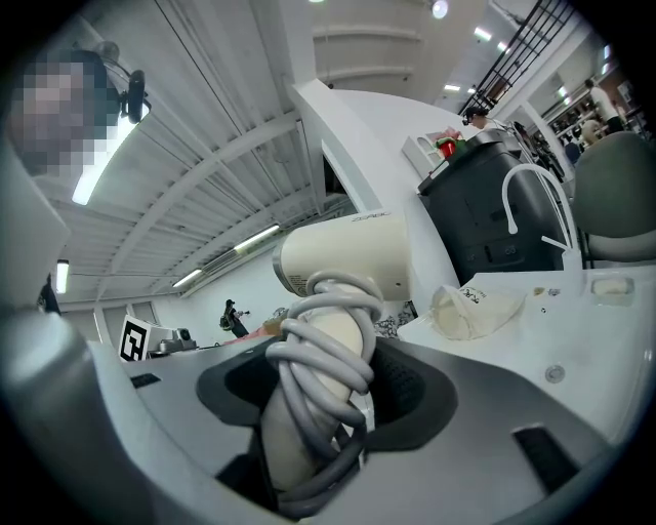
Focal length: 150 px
1. Depth estimate for the top-heavy hair dryer at pixel (344, 256), please. In meters, please.
0.10
2. Give me the depth of the spot at pixel (275, 286). In meters, please.
4.11
3. In this picture, how far from the camera is the spot at pixel (439, 241) (meters)?
0.76
4. what depth is the spot at pixel (203, 303) at
In meters, please.
4.04
5. what's the real distance the spot at pixel (439, 241) to the top-heavy hair dryer at pixel (344, 256)
In meters, please.
0.91
6. Pick the nearer of the spot at pixel (291, 253) and the spot at pixel (269, 237).
spot at pixel (291, 253)
7. Q: distance between the spot at pixel (291, 253) and the spot at pixel (269, 237) (meters)?
4.34
8. distance from camera to the spot at pixel (216, 298) (meters)?
4.06
